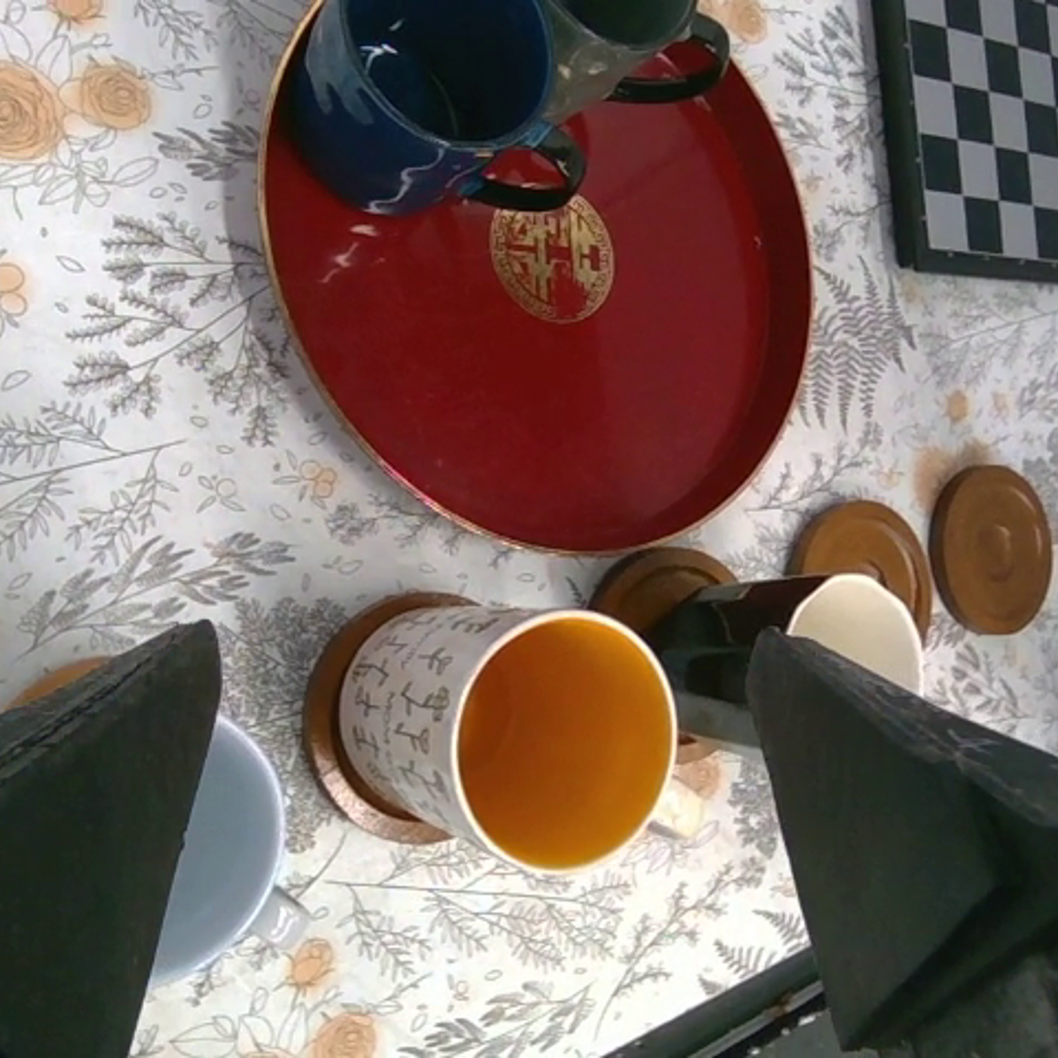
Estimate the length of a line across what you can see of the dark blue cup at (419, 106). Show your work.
Actual size ≈ 10.1 cm
Opposite edges: (294, 106), (543, 106)
Apparent size = 543 − 294 = 249 px
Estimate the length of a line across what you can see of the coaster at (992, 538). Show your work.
Actual size ≈ 10.7 cm
Opposite edges: (991, 466), (991, 633)
Apparent size = 633 − 466 = 167 px
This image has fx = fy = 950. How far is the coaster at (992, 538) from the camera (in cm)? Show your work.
Distance from the camera = focal length × actual size ÷ apparent size = 950 × 10.7 ÷ 167 = 60.9 cm
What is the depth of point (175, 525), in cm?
38.1
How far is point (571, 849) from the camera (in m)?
0.32
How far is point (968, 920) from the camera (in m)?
0.08
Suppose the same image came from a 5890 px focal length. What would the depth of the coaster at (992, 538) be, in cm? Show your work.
Distance from the camera = focal length × actual size ÷ apparent size = 5890 × 10.7 ÷ 167 = 377.4 cm
